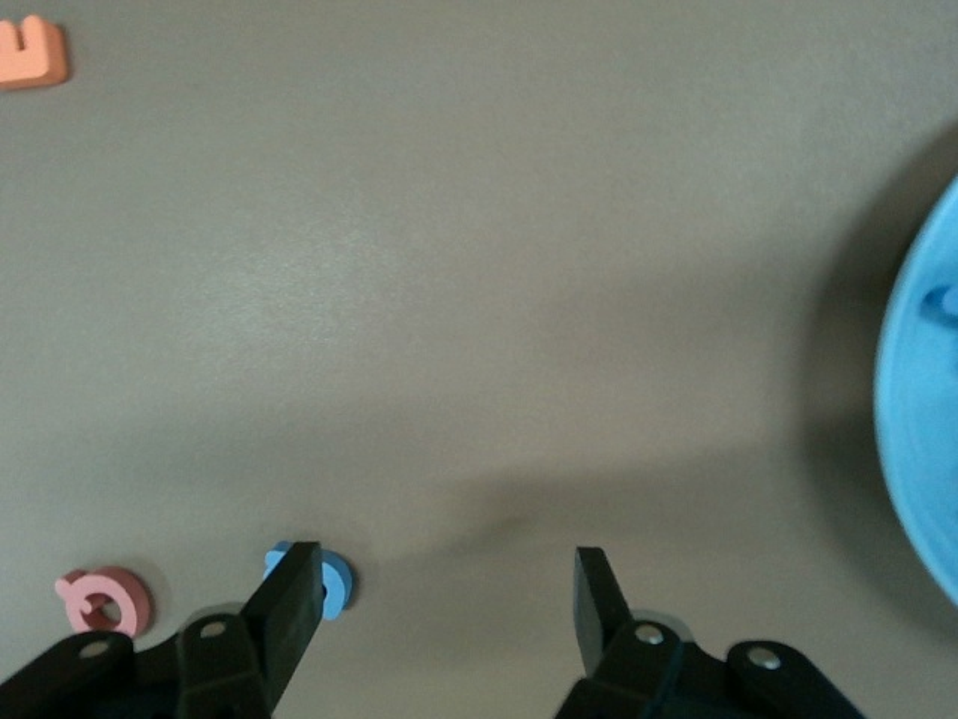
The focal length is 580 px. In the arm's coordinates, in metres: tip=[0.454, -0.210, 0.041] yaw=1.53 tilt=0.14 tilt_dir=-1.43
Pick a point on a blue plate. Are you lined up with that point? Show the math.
Blue plate: pixel (916, 373)
Where the gripper would land: (474, 520)
Gap right in the picture ≈ 0.140 m
Gap up in the picture ≈ 0.055 m
Picture right, in the arm's axes = (cos(yaw), sin(yaw)) = (cos(1.53), sin(1.53)) = (0.041, 0.999)
Picture up, in the arm's axes = (-sin(yaw), cos(yaw)) = (-0.999, 0.041)
Move = gap right × picture right + gap up × picture up = 0.140 × (0.041, 0.999) + 0.055 × (-0.999, 0.041) = (-0.049, 0.142) m
Goal = tip + move = (0.454, -0.210) + (-0.049, 0.142) = (0.405, -0.068) m
Distance to move = √((-0.049)² + 0.142²) = 0.150 m
Lined up (within 0.02 m)? 0.150 ≥ 0.02, so no
